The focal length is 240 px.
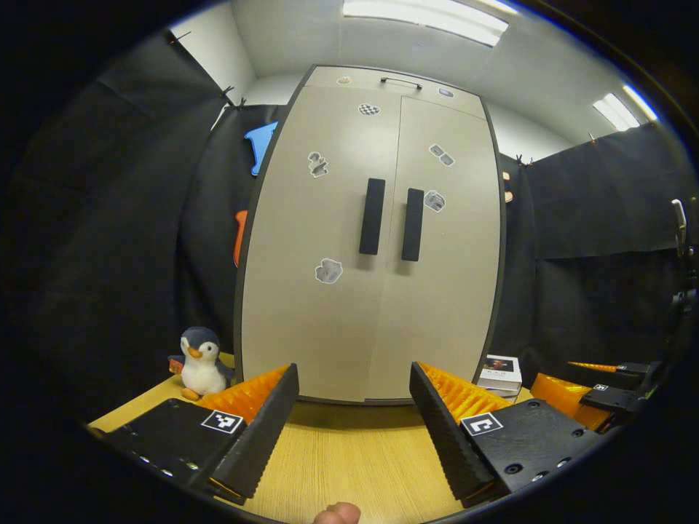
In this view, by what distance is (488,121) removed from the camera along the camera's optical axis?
43.6cm

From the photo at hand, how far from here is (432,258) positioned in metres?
0.422

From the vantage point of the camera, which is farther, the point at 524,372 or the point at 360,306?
the point at 524,372

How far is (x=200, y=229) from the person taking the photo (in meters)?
0.880

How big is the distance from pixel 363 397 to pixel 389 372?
85mm

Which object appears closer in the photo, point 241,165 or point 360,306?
point 360,306

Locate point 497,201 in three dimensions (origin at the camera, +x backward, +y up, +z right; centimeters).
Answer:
(-43.8, 15.8, 33.5)

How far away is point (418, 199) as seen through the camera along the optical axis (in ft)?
1.240

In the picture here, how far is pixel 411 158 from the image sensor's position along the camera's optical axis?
419mm

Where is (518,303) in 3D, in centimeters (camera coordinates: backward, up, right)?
(-106.7, -26.9, 97.1)

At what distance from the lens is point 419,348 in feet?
1.400

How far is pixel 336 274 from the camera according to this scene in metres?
0.409

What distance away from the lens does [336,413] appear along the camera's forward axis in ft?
1.872

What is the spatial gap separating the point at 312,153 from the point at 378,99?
0.772ft

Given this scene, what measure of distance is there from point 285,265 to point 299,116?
0.379 meters

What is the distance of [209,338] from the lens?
0.484 meters

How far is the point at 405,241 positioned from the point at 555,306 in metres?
1.224

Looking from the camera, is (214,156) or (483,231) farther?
(214,156)

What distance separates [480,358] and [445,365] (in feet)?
0.345

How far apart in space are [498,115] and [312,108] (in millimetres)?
1339

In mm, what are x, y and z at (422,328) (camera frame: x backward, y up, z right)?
(-426, -149, 143)
